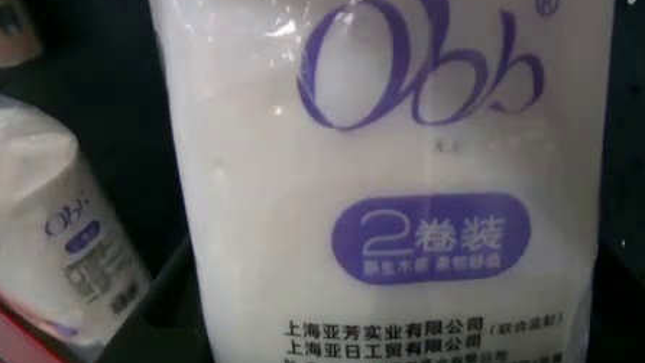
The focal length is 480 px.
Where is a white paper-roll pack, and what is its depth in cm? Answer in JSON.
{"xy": [386, 68], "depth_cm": 6.3}
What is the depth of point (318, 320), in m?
0.073
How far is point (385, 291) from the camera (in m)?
0.071
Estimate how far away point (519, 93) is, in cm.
6.6
